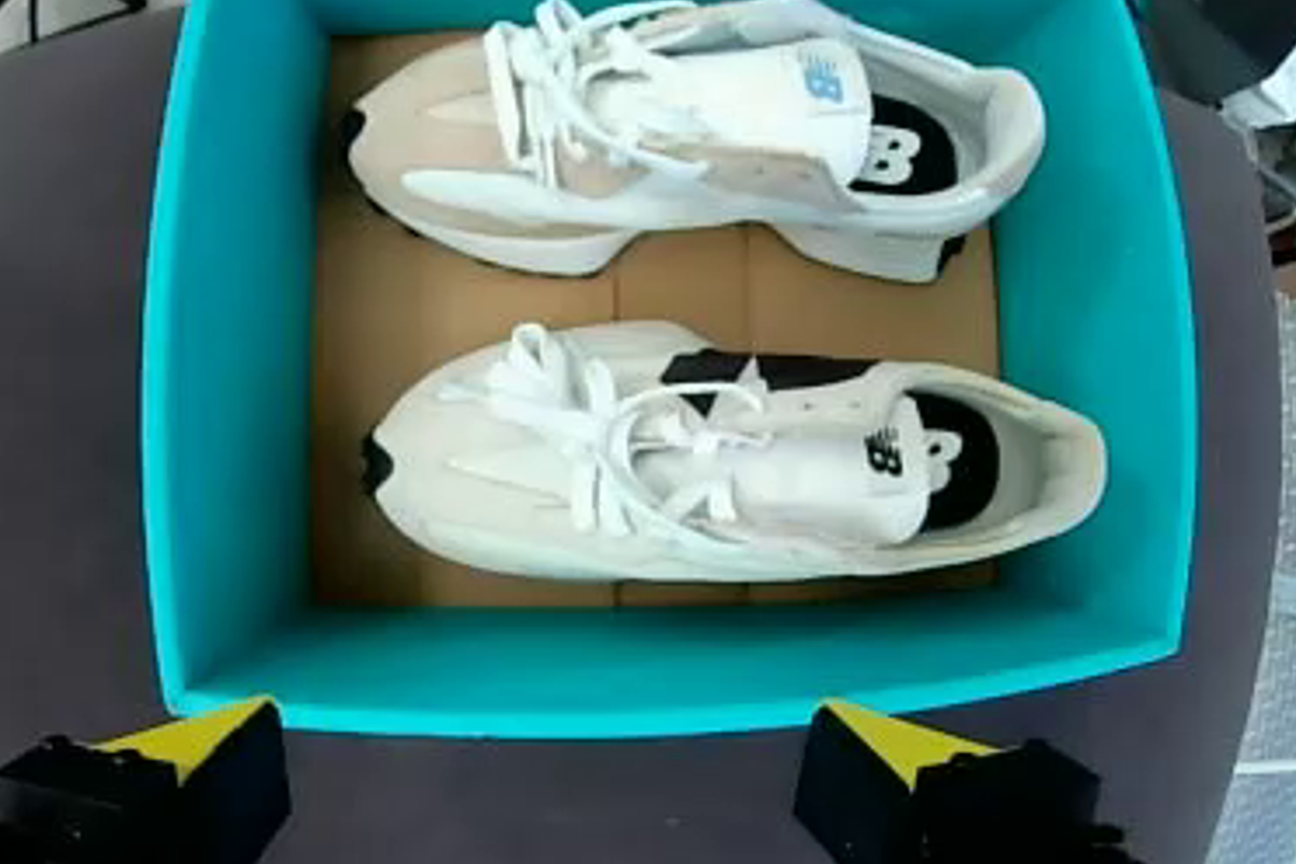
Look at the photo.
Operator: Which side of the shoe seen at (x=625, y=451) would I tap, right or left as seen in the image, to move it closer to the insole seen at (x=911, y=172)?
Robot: left
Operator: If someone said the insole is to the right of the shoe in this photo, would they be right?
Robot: yes
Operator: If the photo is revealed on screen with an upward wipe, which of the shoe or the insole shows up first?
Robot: the shoe
